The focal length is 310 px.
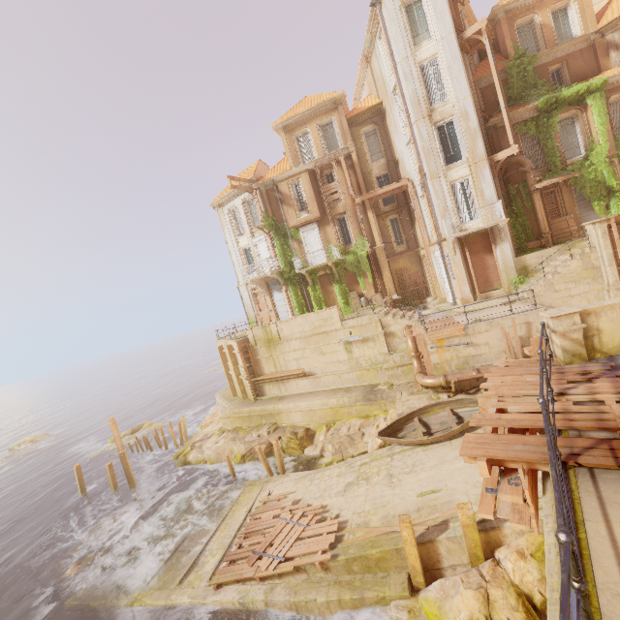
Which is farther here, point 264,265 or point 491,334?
point 264,265

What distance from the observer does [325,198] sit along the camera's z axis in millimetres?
25797

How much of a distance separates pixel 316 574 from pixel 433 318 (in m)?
14.7

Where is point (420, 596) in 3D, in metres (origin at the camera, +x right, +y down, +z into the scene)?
(3.21, 8.29, 8.98)

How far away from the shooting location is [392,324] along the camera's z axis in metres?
20.0

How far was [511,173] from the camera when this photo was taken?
1989 centimetres

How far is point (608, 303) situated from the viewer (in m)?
6.64

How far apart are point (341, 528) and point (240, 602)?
419 centimetres

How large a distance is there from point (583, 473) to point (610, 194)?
24092 mm

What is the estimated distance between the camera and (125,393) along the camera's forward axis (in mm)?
75500

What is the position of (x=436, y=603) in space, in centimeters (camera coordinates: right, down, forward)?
(347, 805, 852)

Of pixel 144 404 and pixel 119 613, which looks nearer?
pixel 119 613

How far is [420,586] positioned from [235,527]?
9082 mm

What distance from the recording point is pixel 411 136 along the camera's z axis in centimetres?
2064

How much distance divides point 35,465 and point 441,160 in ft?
179

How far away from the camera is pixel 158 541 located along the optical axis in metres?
15.9

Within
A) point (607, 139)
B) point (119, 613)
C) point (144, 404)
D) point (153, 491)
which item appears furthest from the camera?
point (144, 404)

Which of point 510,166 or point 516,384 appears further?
point 510,166

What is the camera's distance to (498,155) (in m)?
19.0

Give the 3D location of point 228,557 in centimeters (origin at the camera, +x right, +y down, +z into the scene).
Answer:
(-340, 1028, 1288)

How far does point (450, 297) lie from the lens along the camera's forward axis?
2278cm

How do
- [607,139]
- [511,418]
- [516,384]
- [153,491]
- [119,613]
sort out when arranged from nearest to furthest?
[511,418]
[516,384]
[119,613]
[607,139]
[153,491]

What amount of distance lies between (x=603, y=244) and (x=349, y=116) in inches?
787
